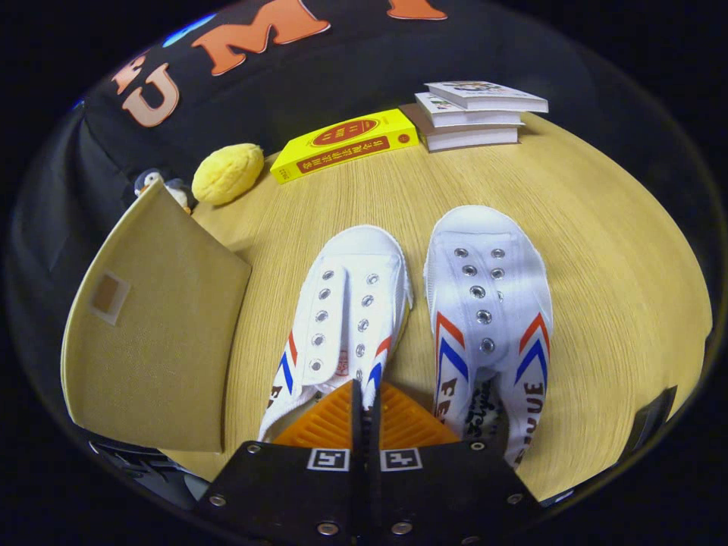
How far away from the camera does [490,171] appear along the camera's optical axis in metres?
0.267

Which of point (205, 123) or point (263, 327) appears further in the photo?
point (205, 123)

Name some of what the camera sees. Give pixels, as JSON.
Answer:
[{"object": "wooden desk", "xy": [600, 250]}]

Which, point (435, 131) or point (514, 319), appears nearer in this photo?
point (514, 319)

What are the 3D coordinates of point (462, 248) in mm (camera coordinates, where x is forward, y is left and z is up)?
(155, -65, 19)

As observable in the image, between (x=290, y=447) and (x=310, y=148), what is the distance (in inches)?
18.60

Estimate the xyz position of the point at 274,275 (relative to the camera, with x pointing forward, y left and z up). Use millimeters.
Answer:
(271, 102, -3)

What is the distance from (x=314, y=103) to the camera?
0.520 m

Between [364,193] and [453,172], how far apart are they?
12.2 centimetres

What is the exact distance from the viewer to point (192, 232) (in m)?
0.208

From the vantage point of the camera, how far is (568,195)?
0.666ft

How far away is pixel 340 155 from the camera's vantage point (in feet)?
1.232

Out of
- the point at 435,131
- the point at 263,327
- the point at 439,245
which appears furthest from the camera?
the point at 435,131

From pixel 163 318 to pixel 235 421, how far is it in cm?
12.6

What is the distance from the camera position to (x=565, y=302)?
0.480ft

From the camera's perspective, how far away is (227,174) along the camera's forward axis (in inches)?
15.53

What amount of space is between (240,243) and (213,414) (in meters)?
0.273

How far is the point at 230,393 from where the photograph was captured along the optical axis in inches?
7.55
